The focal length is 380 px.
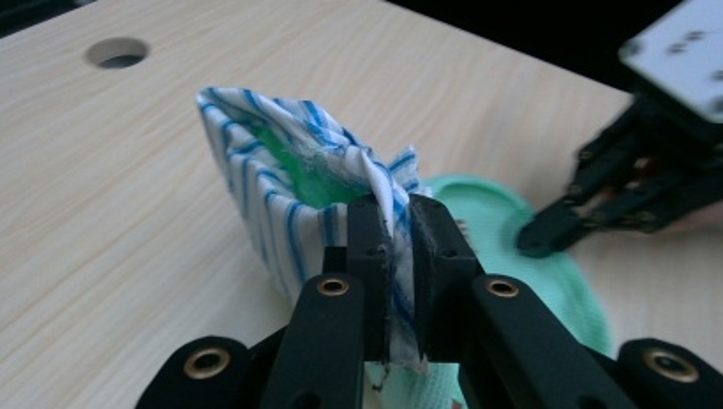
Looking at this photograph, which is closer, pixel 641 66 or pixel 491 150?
pixel 641 66

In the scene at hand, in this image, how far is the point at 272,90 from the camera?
0.320m

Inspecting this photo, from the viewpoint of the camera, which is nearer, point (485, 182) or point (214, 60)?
point (485, 182)

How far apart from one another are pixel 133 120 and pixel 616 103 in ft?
1.420

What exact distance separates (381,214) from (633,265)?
24.6 cm

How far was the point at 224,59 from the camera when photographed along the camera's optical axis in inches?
13.34

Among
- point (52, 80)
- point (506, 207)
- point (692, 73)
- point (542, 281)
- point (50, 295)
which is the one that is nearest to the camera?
point (692, 73)

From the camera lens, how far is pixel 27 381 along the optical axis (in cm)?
17.3

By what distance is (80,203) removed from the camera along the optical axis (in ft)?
0.759

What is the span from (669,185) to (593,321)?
84 millimetres

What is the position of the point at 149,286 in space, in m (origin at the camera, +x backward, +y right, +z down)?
(-0.206, -0.115, 0.044)

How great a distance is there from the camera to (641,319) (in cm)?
23.3

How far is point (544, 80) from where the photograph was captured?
15.13 inches

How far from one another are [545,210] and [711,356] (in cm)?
12.6

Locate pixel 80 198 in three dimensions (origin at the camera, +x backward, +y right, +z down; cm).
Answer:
(-23.4, -17.4, -0.4)

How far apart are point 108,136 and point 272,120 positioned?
20.6 cm

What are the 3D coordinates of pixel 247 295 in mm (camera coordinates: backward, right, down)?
(-211, -63, 50)

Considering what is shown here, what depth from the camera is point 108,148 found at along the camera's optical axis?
0.260 m

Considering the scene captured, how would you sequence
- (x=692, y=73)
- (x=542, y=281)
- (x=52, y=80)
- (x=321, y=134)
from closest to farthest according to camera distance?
(x=321, y=134), (x=692, y=73), (x=542, y=281), (x=52, y=80)

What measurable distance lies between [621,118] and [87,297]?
30.9 cm

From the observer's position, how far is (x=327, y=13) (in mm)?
411

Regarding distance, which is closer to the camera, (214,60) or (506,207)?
(506,207)

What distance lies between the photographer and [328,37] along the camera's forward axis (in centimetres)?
38.1
